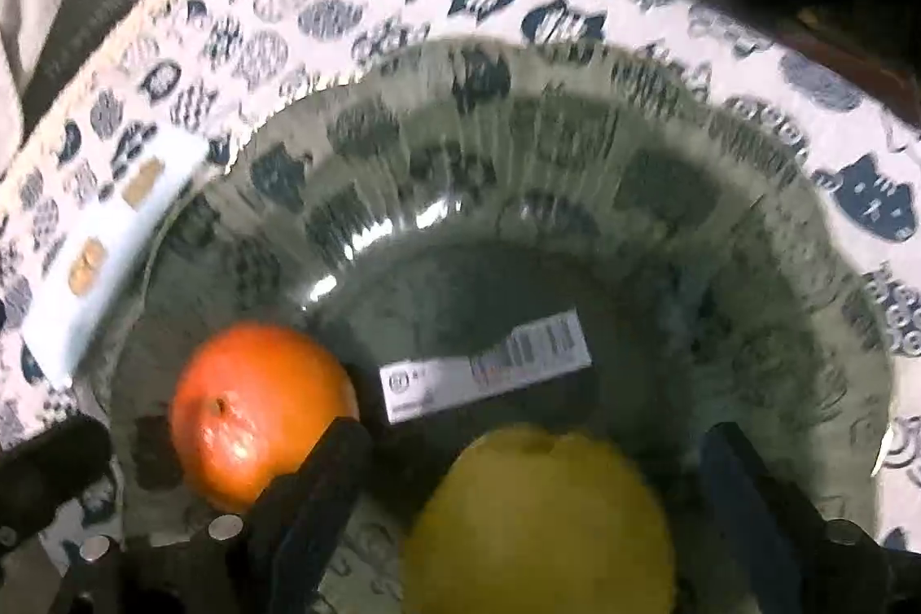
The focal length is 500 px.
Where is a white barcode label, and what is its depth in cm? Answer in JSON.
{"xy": [543, 348], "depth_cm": 17.2}
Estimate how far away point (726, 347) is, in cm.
15.8
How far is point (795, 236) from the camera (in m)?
0.134
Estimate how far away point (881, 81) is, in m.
0.450
